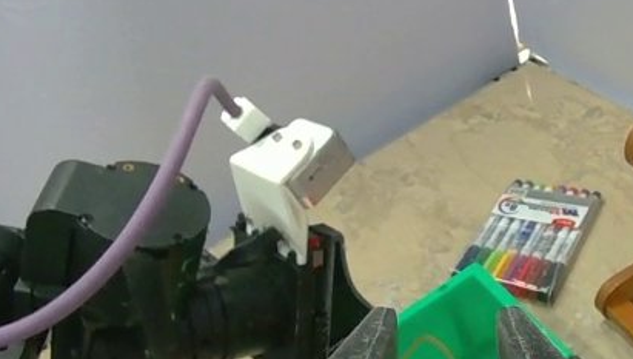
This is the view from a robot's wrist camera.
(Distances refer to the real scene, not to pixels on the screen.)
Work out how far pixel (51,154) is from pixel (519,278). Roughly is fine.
Approximately 49 centimetres
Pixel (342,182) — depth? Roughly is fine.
Approximately 80 centimetres
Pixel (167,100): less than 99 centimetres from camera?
Yes
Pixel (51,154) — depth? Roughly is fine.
Approximately 75 centimetres
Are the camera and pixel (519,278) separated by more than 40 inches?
No
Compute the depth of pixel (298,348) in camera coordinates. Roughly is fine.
Approximately 38 centimetres
